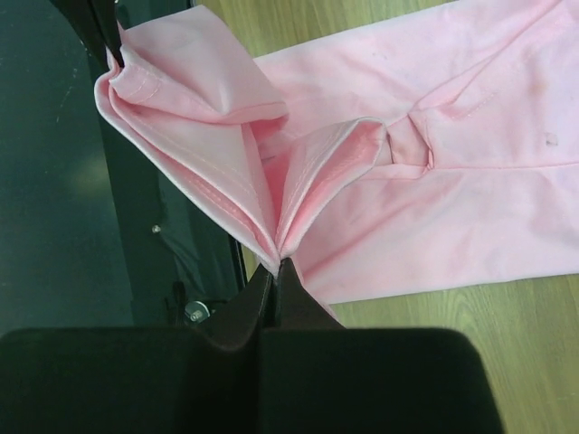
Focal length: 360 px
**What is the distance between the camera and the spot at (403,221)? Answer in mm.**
Roughly 294 mm from the viewpoint.

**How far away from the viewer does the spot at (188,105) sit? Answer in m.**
Close to 0.175 m.

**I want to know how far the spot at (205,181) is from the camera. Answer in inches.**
About 5.8 in from the camera.

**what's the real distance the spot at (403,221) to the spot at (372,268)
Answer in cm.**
Roughly 4.8 cm in a straight line.

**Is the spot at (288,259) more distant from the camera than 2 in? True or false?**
true

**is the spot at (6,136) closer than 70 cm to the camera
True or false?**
true

